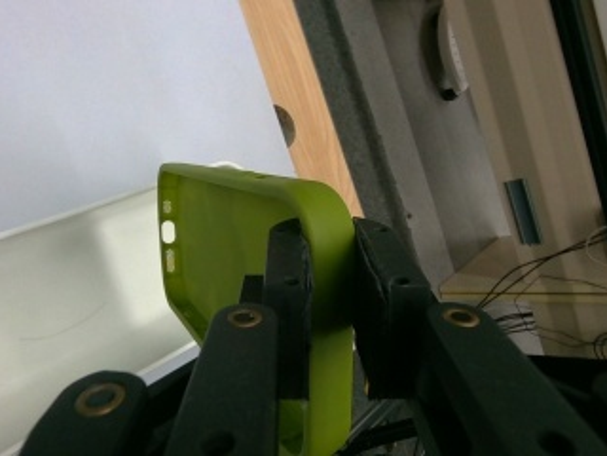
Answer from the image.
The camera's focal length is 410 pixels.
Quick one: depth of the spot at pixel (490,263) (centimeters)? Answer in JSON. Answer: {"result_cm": 169.1}
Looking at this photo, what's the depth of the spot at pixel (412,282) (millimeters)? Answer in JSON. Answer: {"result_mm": 76}
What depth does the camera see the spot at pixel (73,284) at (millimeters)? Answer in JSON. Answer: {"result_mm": 282}
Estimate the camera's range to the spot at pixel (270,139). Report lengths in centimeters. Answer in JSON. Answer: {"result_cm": 41.0}
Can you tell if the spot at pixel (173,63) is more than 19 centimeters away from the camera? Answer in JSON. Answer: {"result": true}
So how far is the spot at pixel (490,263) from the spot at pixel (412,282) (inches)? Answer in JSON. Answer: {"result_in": 70.1}
